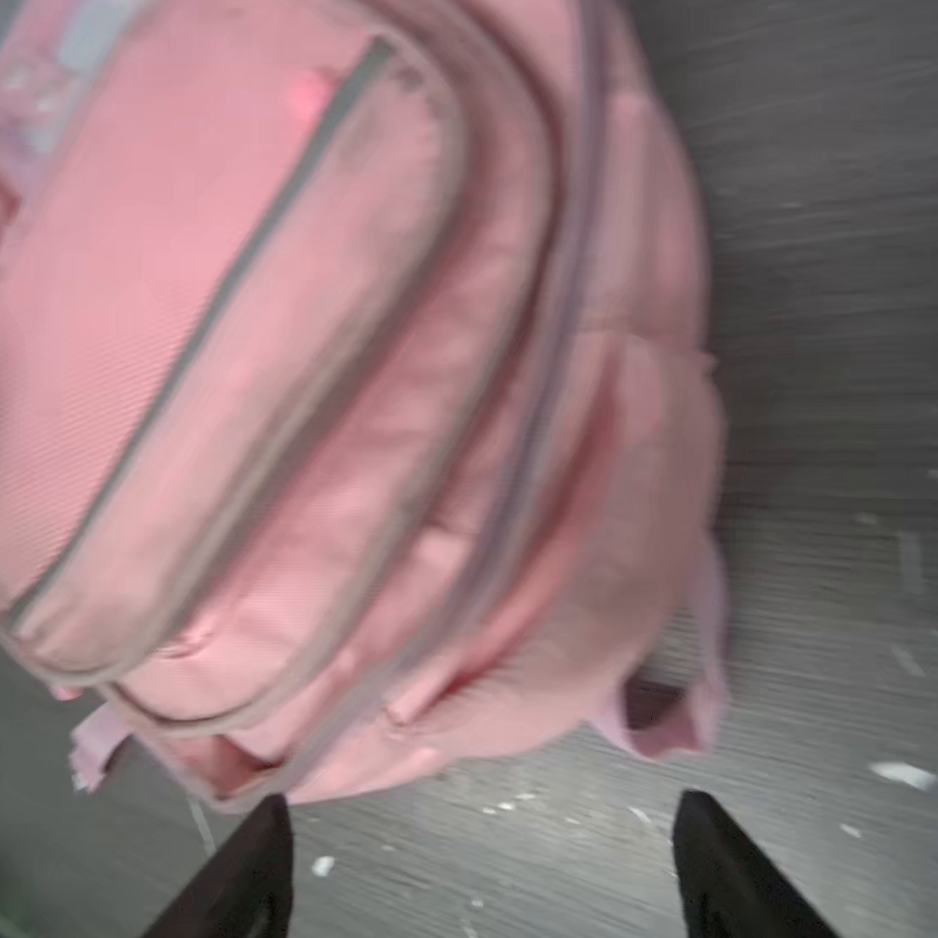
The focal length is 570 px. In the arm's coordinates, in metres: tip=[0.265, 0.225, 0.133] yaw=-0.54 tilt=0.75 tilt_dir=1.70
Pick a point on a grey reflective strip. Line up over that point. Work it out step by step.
Grey reflective strip: pixel (367, 68)
Where the gripper would land: (656, 679)
Gap right in the image ≈ -0.056 m
Gap up in the image ≈ 0.172 m
Image right, in the arm's axes = (cos(yaw), sin(yaw)) = (cos(-0.54), sin(-0.54)) = (0.858, -0.514)
Image up, in the arm's axes = (-sin(yaw), cos(yaw)) = (0.514, 0.858)
Move = gap right · image right + gap up · image up = -0.056 · (0.858, -0.514) + 0.172 · (0.514, 0.858) = (0.040, 0.176) m
Goal = tip + move = (0.265, 0.225) + (0.040, 0.176) = (0.305, 0.401) m
Length of the move = √(0.040² + 0.176²) = 0.180 m
Lined up before moving (within 0.02 m)? 0.180 ≥ 0.02, so no
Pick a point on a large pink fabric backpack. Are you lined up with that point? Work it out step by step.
Large pink fabric backpack: pixel (294, 318)
Where the gripper would land: (656, 679)
Gap right in the image ≈ -0.079 m
Gap up in the image ≈ 0.104 m
Image right, in the arm's axes = (cos(yaw), sin(yaw)) = (cos(-0.54), sin(-0.54)) = (0.858, -0.514)
Image up, in the arm's axes = (-sin(yaw), cos(yaw)) = (0.514, 0.858)
Move = gap right · image right + gap up · image up = -0.079 · (0.858, -0.514) + 0.104 · (0.514, 0.858) = (-0.014, 0.130) m
Goal = tip + move = (0.265, 0.225) + (-0.014, 0.130) = (0.251, 0.355) m
Length of the move = √((-0.014)² + 0.130²) = 0.131 m
Lined up (within 0.02 m)? 0.131 ≥ 0.02, so no
